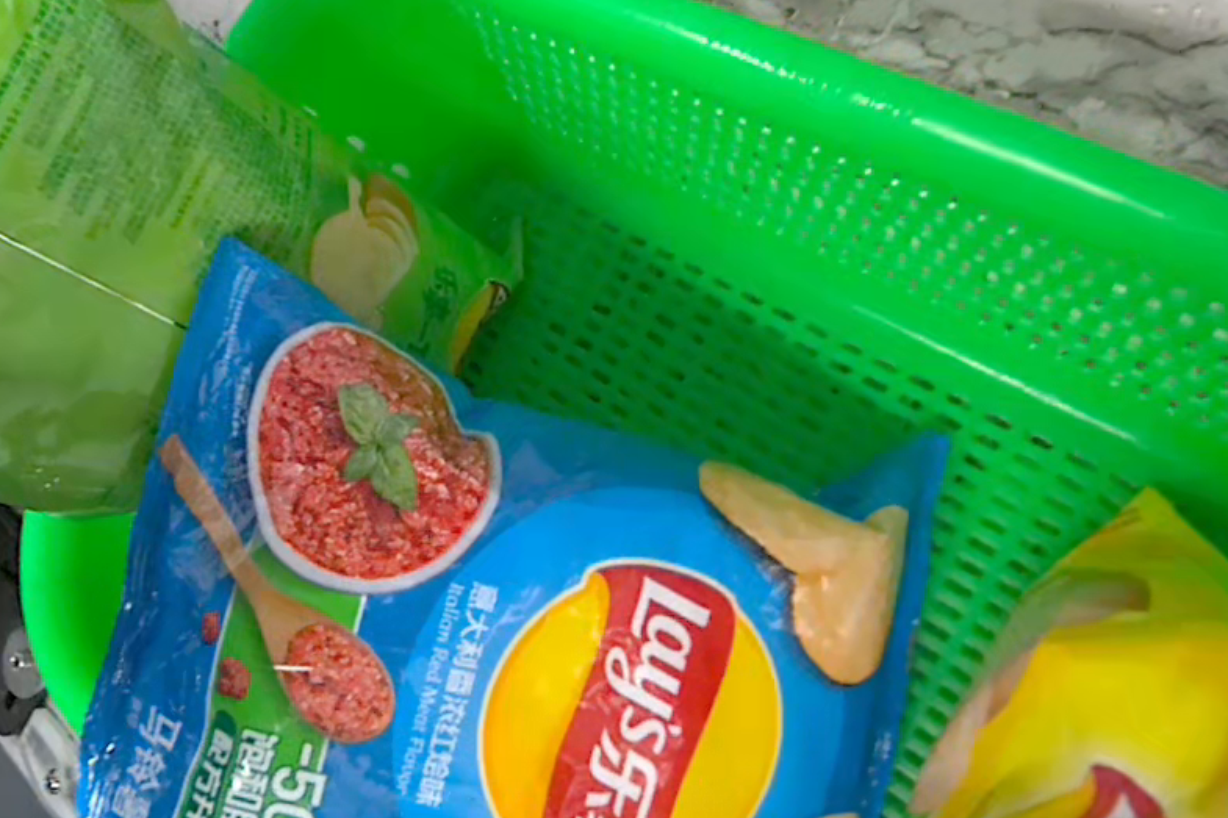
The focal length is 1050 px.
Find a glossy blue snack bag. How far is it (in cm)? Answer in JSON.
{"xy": [510, 668], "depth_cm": 23.4}
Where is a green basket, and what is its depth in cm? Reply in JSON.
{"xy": [834, 265], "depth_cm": 32.5}
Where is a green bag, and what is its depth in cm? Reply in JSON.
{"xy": [61, 141], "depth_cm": 26.1}
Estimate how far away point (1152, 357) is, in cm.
25.8
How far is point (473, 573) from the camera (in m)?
0.24
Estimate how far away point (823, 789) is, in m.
0.24
